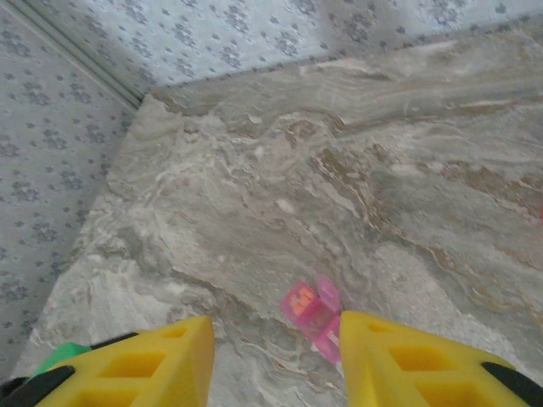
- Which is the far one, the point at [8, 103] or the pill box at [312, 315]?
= point at [8, 103]
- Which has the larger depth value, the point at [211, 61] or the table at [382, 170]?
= point at [211, 61]
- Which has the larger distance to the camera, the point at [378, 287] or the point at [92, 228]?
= point at [92, 228]
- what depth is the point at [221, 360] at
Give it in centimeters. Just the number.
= 39.3
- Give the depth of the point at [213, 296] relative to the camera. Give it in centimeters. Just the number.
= 43.7
